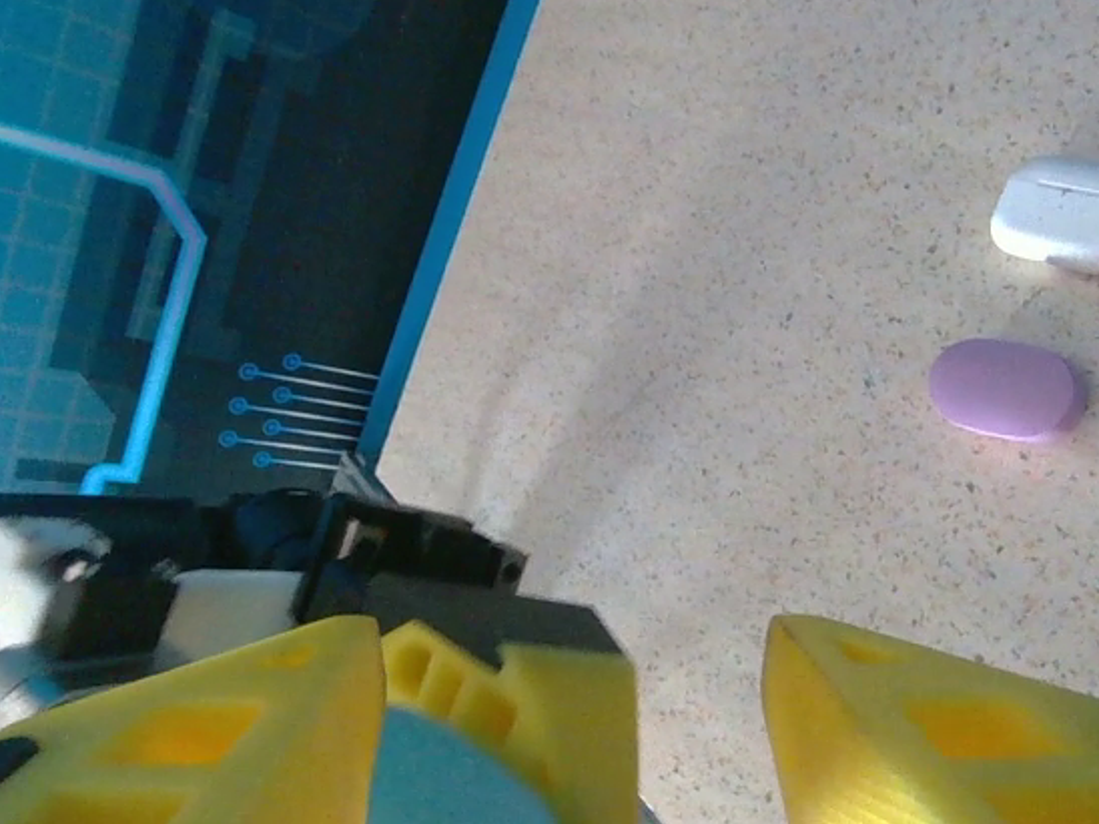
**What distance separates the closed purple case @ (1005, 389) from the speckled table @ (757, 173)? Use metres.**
0.214

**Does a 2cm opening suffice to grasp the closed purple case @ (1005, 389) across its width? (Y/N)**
N

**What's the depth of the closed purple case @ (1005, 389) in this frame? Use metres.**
0.328

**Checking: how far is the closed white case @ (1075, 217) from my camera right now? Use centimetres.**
32.2

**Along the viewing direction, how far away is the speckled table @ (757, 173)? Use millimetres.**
486

